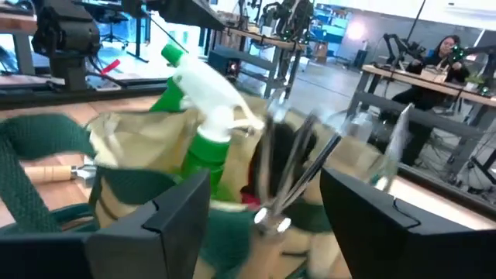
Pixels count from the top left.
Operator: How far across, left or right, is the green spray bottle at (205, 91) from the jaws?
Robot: Left by 1.6 in.
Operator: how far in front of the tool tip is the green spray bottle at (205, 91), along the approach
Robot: 3.4 in.
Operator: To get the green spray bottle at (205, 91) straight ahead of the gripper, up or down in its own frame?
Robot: Up.
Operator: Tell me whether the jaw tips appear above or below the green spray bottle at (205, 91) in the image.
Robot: Below.
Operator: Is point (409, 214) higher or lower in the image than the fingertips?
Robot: Lower.
